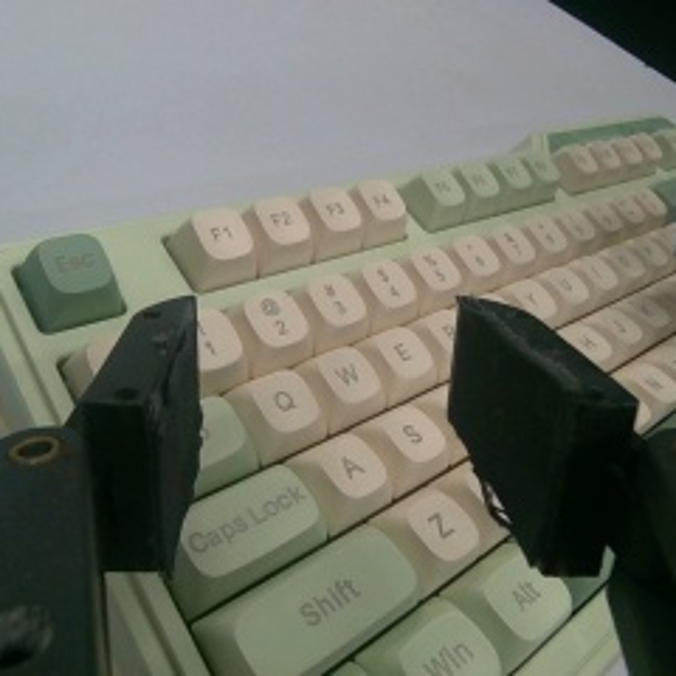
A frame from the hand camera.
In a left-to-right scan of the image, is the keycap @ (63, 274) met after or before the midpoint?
before
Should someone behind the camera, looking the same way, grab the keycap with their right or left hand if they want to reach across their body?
right
